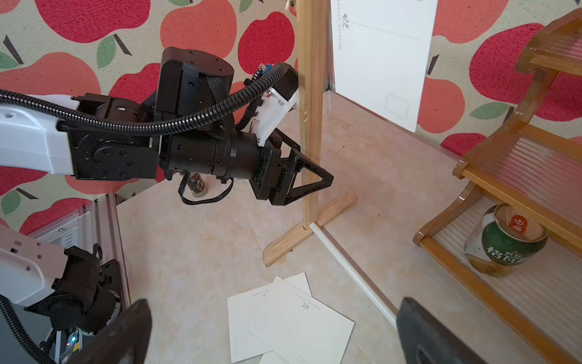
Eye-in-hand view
Looking through the camera, the spot at <142, 275> is about 49.7 cm away.
Between the spot at <481, 265> and the hanging postcard near <378, 36>, the greater distance from the camera belongs to the spot at <481, 265>.
Relative to the camera, the spot at <360, 299> sits at a depth of 43.2 cm.
The distance from the camera to the spot at <110, 99> comes out to 21.5 cm.
